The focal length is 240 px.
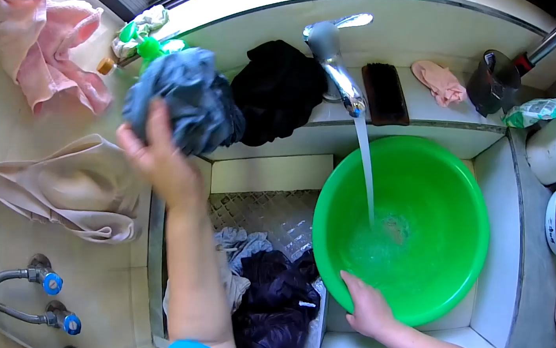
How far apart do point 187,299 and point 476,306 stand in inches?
26.21

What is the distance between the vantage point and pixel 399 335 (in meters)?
0.296

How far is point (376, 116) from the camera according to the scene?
0.380 m

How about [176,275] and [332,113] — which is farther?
[332,113]

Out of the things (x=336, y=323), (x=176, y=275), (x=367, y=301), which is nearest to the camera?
(x=176, y=275)

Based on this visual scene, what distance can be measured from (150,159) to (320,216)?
320 mm

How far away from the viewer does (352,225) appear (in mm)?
532

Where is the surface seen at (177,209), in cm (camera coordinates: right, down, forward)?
(-10.6, 3.5, 23.6)

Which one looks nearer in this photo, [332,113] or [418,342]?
[418,342]

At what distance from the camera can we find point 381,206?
521 mm

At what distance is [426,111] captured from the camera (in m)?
0.372

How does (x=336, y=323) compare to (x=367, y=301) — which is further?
(x=336, y=323)

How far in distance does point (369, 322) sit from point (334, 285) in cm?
10.1

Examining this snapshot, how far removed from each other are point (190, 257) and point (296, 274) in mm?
213

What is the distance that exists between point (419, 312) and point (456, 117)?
0.432 m

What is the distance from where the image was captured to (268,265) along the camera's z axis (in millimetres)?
426

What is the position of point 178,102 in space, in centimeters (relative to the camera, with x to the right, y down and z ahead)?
(-9.5, -7.2, 21.4)

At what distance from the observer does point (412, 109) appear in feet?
1.241

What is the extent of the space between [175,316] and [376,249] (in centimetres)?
44.6

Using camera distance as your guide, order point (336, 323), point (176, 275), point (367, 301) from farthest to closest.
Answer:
point (336, 323) > point (367, 301) > point (176, 275)

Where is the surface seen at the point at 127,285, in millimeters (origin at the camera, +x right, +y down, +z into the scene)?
(-314, 219, 389)

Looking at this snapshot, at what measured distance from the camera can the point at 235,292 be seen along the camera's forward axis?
1.175ft

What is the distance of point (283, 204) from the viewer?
582 millimetres
